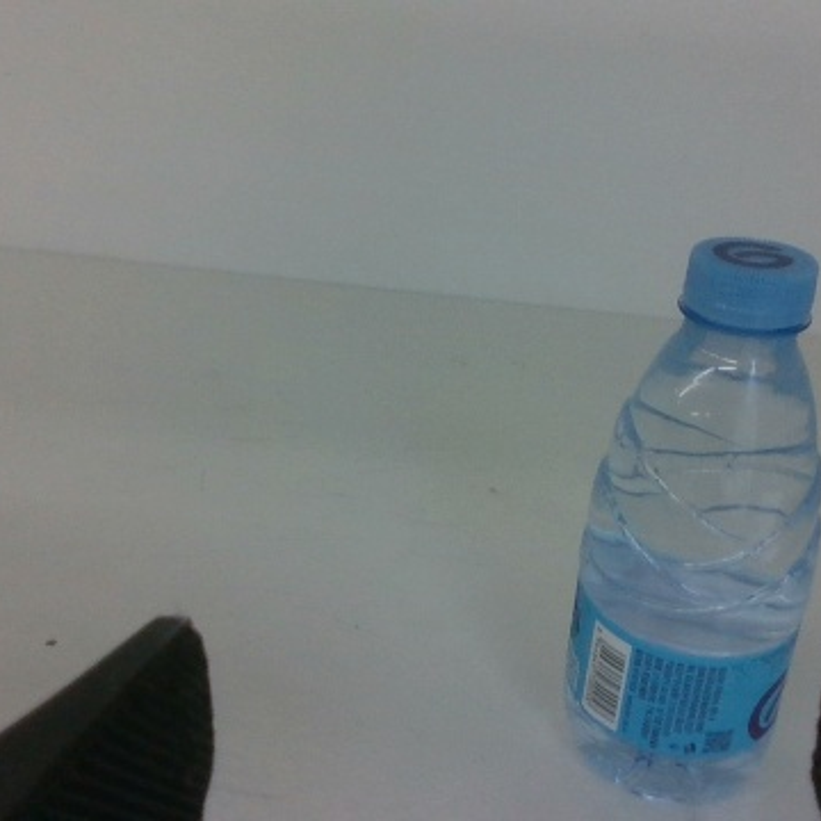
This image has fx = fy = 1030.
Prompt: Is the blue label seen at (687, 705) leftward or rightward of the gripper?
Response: Right.

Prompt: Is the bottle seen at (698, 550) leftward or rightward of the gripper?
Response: Right.

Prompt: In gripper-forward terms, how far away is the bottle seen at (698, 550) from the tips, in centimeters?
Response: Approx. 13.5 cm.

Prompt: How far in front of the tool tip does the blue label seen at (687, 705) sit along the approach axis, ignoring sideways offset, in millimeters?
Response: Approx. 135 mm.

